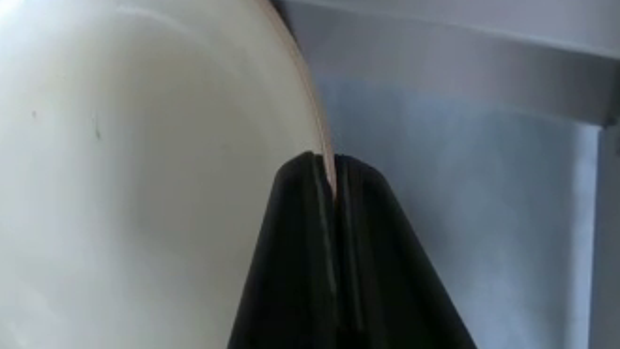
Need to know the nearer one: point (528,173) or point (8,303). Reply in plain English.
Depth-wise, of point (528,173) and point (8,303), the nearer is point (8,303).

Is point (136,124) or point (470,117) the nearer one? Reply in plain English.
Measured from the camera, the closer of point (136,124) and point (470,117) is point (136,124).

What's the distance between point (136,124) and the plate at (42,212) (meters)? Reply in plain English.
A straight line from point (136,124) to the plate at (42,212) would be 0.038 m long.

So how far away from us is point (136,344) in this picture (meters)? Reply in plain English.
The depth at point (136,344) is 0.163 m.

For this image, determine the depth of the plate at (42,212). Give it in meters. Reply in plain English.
The camera sees the plate at (42,212) at a depth of 0.169 m.

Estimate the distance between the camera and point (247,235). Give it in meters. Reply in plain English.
Seen from the camera, point (247,235) lies at a depth of 0.157 m.

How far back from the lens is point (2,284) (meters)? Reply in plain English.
In camera coordinates, point (2,284) has a depth of 0.167 m.

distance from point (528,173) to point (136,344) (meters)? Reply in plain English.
Between point (528,173) and point (136,344), the distance is 0.778 m.

